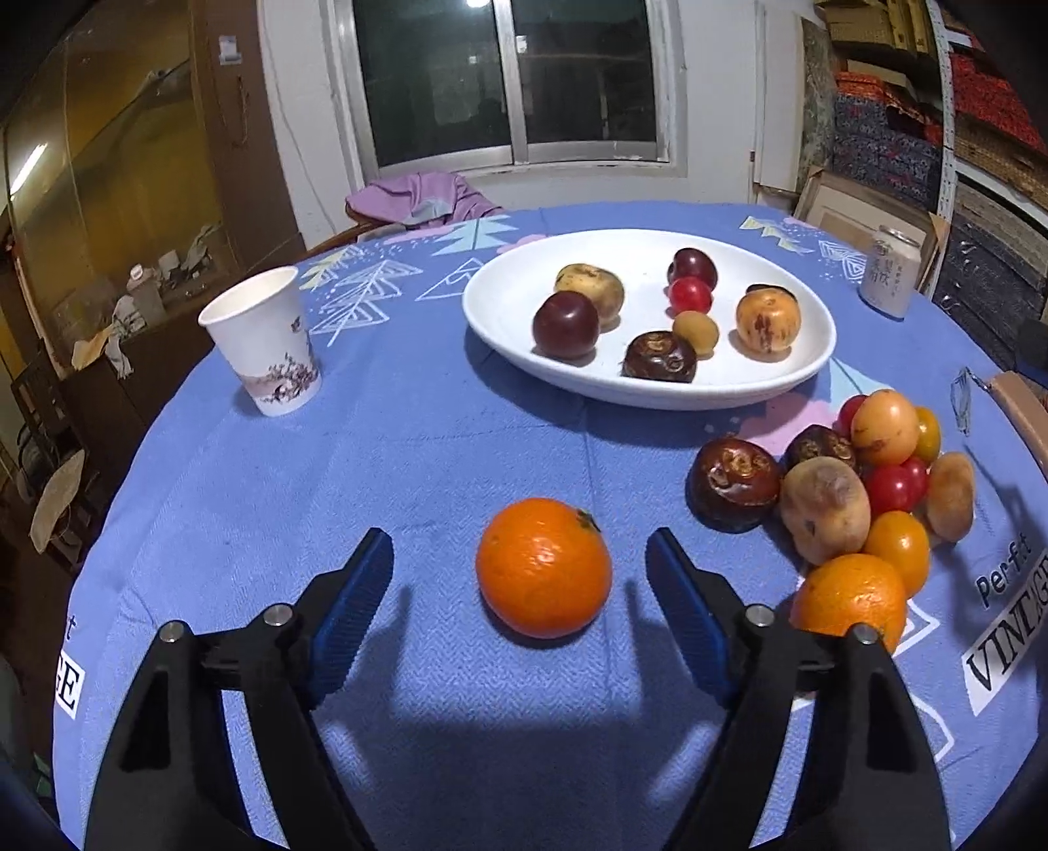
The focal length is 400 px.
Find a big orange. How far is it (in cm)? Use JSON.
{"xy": [543, 562], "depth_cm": 10.8}
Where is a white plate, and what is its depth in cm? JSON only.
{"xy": [511, 288], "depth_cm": 29.5}
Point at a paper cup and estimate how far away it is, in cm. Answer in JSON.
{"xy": [256, 323], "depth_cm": 19.2}
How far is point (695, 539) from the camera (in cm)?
14.9
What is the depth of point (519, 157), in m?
1.178
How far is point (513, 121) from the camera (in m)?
1.084
